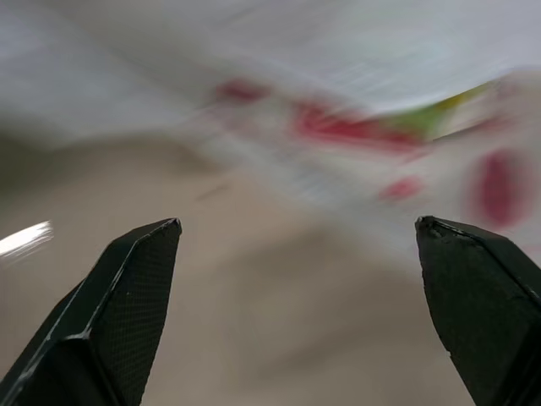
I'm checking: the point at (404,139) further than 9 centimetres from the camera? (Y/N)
Y

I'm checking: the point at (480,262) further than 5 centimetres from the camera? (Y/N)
Y

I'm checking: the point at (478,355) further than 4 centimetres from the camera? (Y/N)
Y

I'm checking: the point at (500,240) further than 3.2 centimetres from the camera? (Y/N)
Y

